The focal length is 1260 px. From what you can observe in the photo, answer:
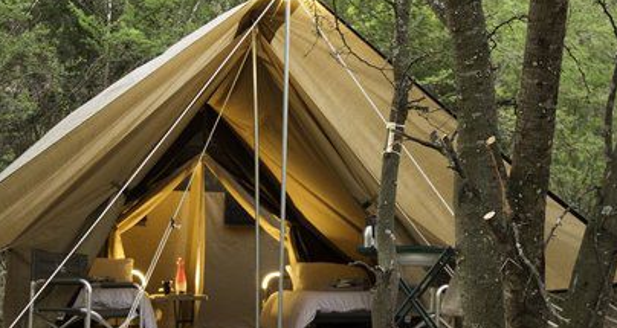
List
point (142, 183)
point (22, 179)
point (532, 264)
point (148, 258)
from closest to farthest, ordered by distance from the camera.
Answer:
point (532, 264), point (22, 179), point (142, 183), point (148, 258)

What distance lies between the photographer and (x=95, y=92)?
1135cm

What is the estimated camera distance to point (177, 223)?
1015cm

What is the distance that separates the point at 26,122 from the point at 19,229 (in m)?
4.29

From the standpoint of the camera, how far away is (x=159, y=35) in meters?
10.7

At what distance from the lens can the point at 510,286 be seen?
11.6 ft

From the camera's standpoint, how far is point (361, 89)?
6.55 m

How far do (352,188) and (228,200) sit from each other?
9.44ft

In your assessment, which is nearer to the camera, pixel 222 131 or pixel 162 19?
pixel 222 131

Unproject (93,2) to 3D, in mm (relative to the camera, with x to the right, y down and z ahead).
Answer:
(-1955, -1474, 11347)

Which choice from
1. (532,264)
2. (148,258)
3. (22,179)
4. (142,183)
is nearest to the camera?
(532,264)

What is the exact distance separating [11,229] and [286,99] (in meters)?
1.64

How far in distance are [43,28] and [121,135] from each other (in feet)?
11.9

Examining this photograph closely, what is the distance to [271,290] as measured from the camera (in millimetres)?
9217

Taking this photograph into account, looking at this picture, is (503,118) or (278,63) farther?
(503,118)

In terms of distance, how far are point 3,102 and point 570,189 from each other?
462 cm

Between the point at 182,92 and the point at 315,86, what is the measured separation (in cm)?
72

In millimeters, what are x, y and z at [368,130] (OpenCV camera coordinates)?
(319, -178, 6668)

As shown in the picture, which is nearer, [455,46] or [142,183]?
[455,46]

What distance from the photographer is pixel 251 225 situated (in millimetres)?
10386

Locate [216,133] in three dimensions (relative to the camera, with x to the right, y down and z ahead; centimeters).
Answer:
(-66, -22, 895)

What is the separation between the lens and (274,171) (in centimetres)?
862

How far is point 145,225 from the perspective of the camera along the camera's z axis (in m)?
10.2
